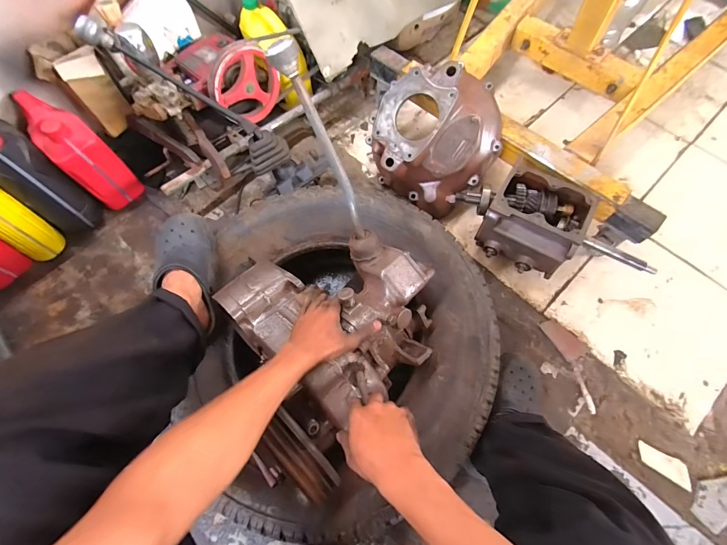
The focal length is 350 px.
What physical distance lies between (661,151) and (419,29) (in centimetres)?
88.0

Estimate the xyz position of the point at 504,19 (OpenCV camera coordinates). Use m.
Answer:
(0.438, -0.788, 1.097)

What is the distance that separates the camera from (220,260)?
0.77 metres

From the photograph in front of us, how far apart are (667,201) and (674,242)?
0.413 feet

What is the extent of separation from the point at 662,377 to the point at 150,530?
3.429ft

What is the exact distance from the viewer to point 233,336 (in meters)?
0.75

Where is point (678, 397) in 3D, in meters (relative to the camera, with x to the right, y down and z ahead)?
(0.731, 0.290, 0.819)

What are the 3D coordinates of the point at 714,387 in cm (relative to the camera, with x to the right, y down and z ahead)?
(81.9, 26.8, 82.3)

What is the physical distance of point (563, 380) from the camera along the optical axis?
819 millimetres

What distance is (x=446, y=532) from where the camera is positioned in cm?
31.2

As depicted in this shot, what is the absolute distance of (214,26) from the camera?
3.281 ft

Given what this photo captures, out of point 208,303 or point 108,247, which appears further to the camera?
point 108,247

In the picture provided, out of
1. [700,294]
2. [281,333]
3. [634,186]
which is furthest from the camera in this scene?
[634,186]

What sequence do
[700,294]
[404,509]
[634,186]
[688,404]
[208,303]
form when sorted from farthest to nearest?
[634,186] → [700,294] → [688,404] → [208,303] → [404,509]

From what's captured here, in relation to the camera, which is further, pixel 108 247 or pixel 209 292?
pixel 108 247

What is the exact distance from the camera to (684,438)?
0.79 meters

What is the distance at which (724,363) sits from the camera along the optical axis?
0.84 metres

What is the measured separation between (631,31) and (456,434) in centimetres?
160.3

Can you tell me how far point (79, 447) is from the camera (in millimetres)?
289

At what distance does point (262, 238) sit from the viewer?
0.81 meters

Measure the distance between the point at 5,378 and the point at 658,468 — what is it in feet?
3.61

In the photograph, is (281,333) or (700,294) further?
(700,294)

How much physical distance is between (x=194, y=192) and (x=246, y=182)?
0.15 m
